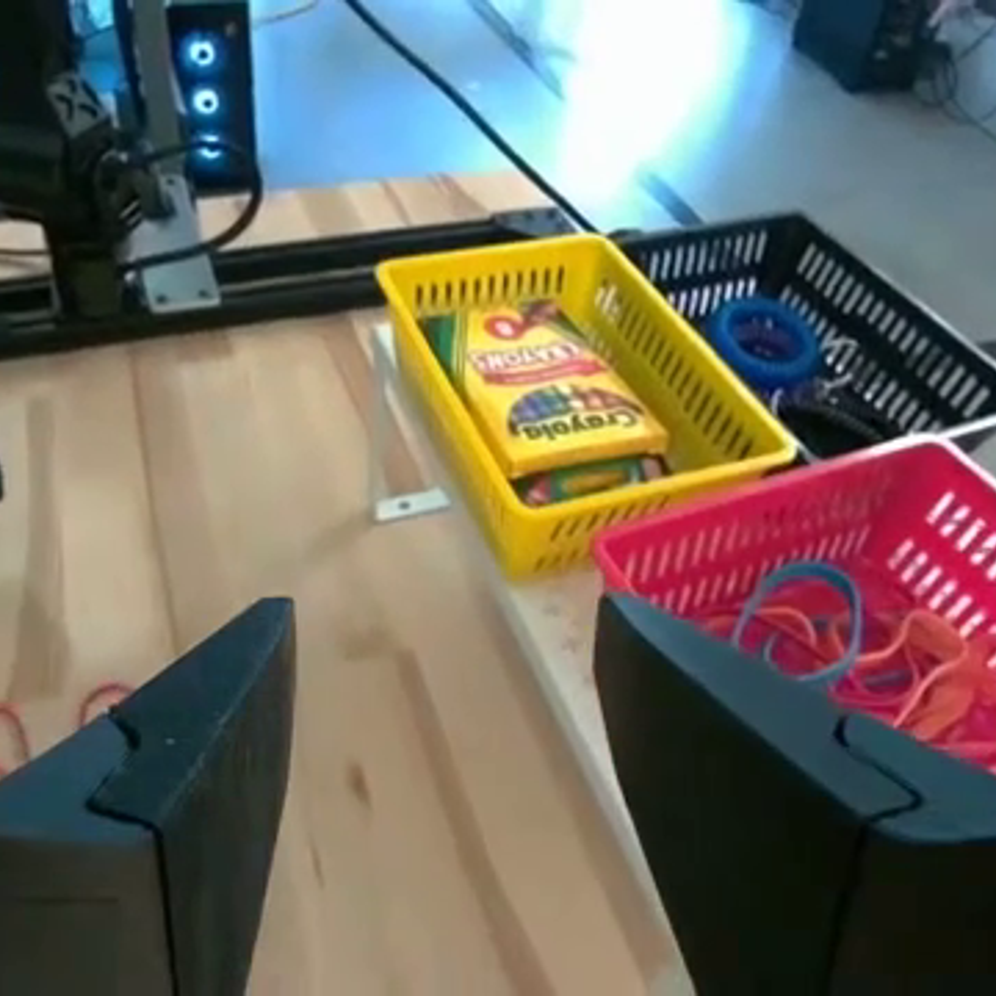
(1) The yellow basket at x=731, y=441 or the black basket at x=928, y=377: which one is nearer the fingertips?
Solution: The yellow basket.
(2) Is it a move to the right to line the TCP up with the red basket at x=897, y=510? (yes/no)
Solution: Yes.
(3) Still short of the red basket at x=897, y=510 after the jaws advance 4.6 in straight ahead? (yes/no)
Solution: Yes.
